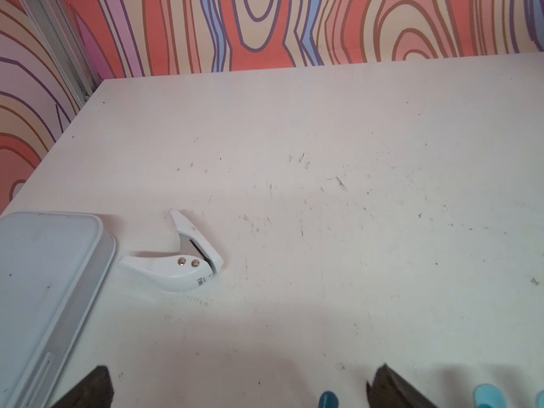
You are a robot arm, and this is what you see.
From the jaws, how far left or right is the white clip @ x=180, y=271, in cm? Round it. Left by 4cm.
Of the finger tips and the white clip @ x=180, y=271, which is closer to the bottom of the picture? The finger tips.
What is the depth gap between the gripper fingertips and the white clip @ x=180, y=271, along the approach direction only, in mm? 76mm.
